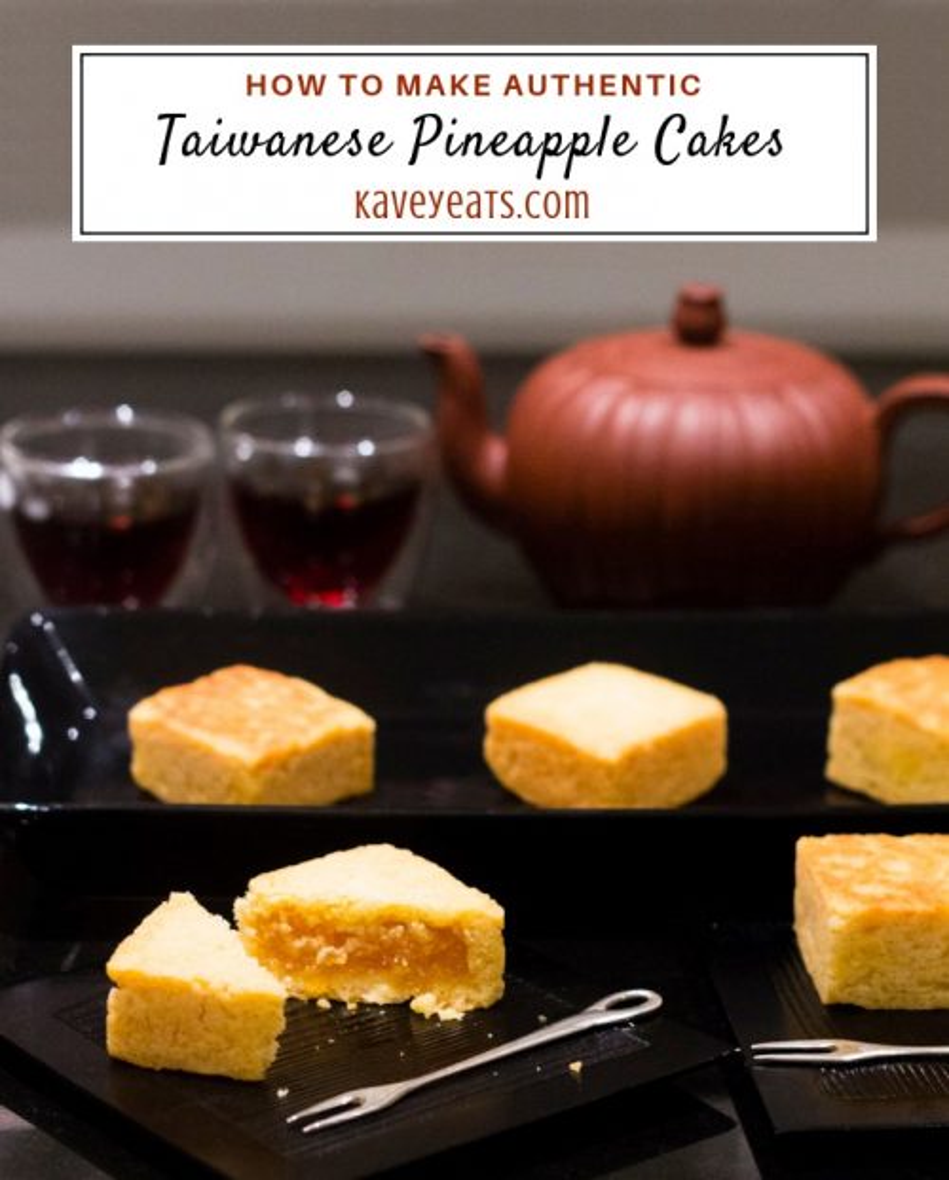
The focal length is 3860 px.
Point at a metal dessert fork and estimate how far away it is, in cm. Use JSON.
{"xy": [534, 1038], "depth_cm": 86.6}
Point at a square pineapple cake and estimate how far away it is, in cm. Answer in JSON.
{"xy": [251, 740], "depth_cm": 100.2}
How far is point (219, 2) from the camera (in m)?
1.024
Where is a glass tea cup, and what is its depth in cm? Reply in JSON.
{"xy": [329, 492], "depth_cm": 115.0}
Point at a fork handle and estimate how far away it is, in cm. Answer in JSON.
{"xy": [536, 1040], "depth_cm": 86.6}
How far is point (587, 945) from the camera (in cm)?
94.8
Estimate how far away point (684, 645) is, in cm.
111.1
